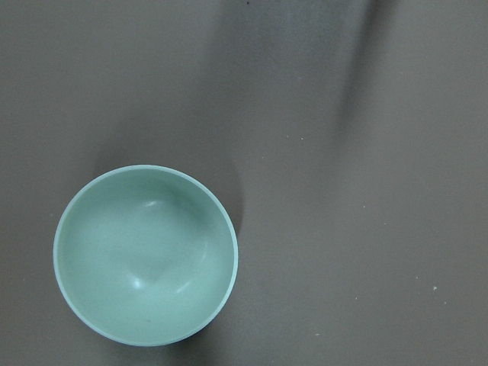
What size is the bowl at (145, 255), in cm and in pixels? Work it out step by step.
Actual span ≈ 13.4 cm
Edge pixels: (53, 255), (237, 255)
Span in the image = 237 - 53 = 184 px
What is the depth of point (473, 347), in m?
0.325
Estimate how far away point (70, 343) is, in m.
0.316
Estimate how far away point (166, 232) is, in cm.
30.6
